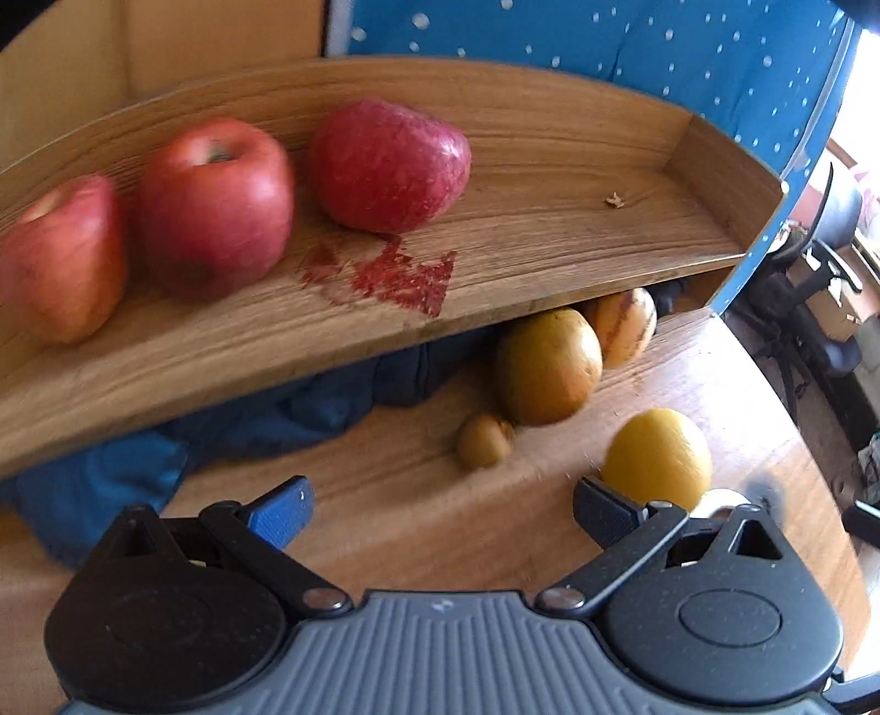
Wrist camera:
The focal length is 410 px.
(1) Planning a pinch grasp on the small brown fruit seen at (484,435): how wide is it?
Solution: 2.5 cm
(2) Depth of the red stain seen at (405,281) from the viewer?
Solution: 16.3 cm
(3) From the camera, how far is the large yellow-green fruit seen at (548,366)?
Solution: 18.6 cm
